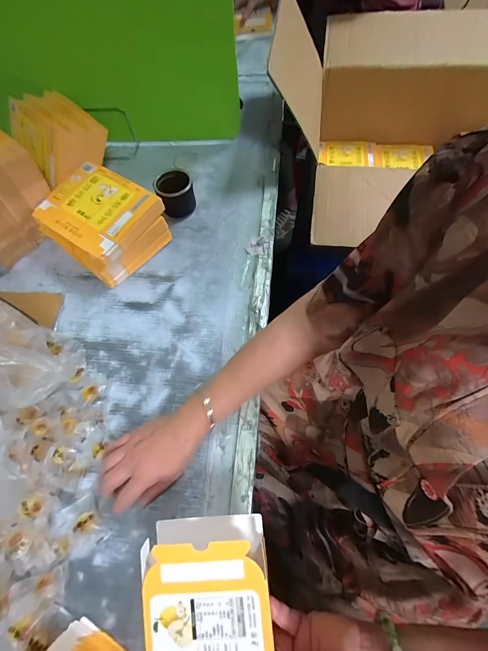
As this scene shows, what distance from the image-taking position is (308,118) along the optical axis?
0.861m

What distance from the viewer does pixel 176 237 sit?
511 millimetres

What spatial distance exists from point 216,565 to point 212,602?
0.030 m

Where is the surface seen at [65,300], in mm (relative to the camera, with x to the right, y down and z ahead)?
(-289, -41, 464)

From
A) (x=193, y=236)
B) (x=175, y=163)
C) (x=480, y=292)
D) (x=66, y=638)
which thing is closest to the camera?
(x=480, y=292)

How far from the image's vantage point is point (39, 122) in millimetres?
470

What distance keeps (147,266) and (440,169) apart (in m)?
0.422

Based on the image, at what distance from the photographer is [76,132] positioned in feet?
1.542

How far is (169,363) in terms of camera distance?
416mm

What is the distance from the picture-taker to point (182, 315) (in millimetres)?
447

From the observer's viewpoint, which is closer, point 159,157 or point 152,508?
point 152,508

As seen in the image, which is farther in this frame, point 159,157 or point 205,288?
point 159,157

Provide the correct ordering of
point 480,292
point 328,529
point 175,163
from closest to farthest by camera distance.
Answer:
point 480,292 < point 328,529 < point 175,163

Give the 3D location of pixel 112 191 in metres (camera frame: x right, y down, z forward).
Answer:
(-0.212, -0.216, 0.461)

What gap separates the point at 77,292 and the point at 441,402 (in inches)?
19.93

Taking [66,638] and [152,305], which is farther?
[152,305]

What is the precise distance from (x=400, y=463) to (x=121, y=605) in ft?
1.077

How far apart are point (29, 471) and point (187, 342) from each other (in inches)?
9.54

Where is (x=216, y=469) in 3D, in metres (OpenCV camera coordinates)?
(-0.034, 0.179, 0.354)

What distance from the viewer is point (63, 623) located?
0.301 meters

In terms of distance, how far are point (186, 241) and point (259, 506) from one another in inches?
21.19

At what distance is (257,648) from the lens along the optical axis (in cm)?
23.1

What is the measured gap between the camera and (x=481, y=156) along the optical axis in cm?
17.0
